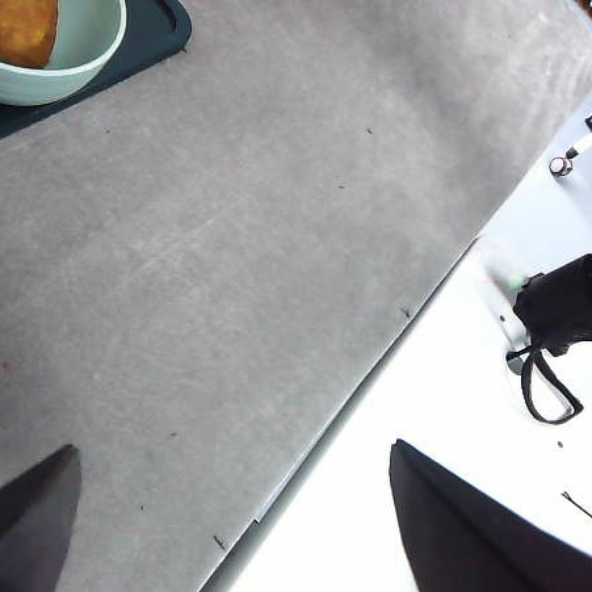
Operator: Please give the horizontal and the vertical move that line up the jaws with the orange-brown fruit at (4, 28). Measure in inches. Roughly is fine. Don't use digits.
Robot: Left: five inches / up: four inches.
Operator: Compute the distance along the gripper's forward axis from the finger tips to the orange-brown fruit at (4, 28). Measure in inches. Roughly is fine. Don't use digits.
Robot: Nine inches.
